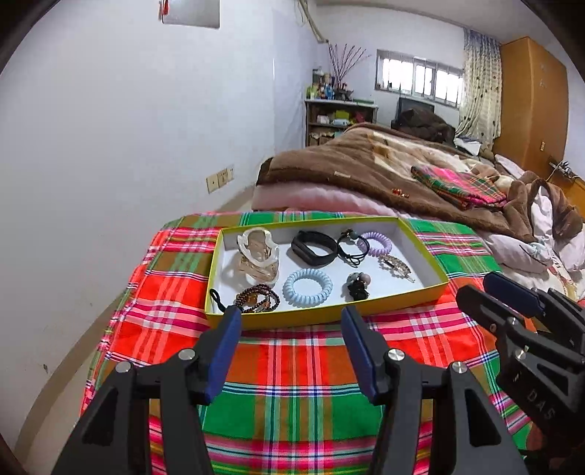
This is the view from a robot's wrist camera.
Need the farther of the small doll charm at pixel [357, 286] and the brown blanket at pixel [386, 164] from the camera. The brown blanket.
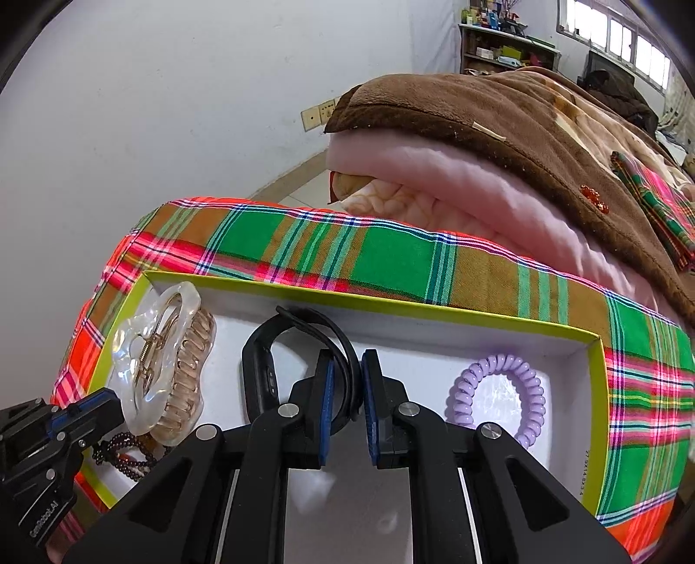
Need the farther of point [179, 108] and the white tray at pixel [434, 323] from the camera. Point [179, 108].
